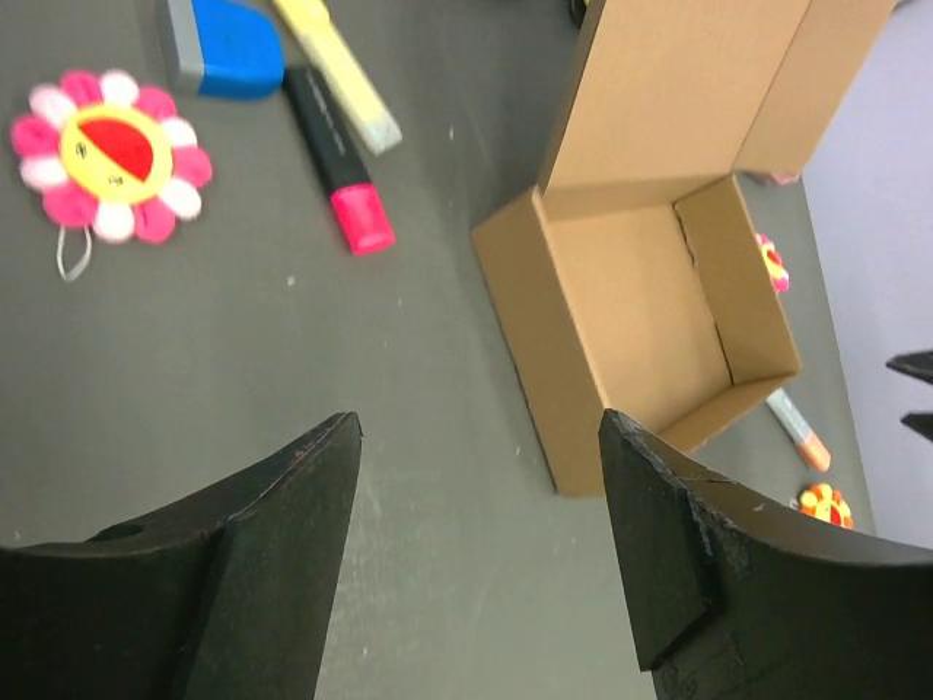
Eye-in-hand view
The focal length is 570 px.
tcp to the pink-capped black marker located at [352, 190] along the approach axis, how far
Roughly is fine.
That'd be 7 inches.

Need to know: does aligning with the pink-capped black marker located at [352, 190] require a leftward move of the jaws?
Yes.

